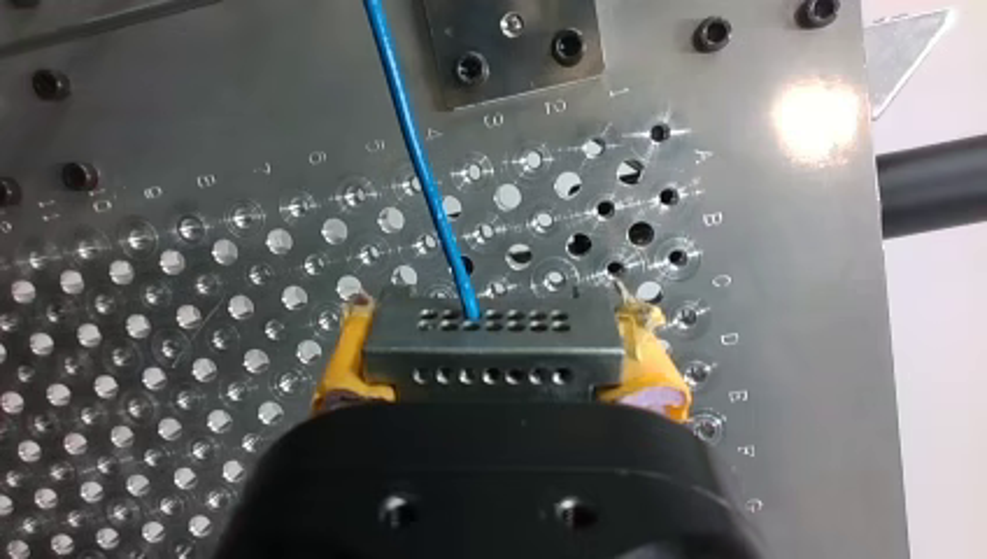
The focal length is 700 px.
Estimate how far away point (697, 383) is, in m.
0.257
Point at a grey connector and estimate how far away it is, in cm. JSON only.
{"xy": [490, 334], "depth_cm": 11.6}
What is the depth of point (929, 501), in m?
0.277
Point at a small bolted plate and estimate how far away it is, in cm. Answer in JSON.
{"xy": [513, 36], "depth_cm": 21.8}
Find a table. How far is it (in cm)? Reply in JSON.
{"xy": [175, 350], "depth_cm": 25.8}
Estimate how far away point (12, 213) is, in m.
0.252
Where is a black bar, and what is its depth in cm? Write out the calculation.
Pixel: (932, 189)
Edge pixels: (927, 147), (942, 227)
Size in pixels = √((942 − 927)² + (227 − 147)²) = 81 px
Real size ≈ 2.9 cm
Depth = focal length × real size ÷ size in pixels = 700 × 2.9 ÷ 81 = 25.1 cm
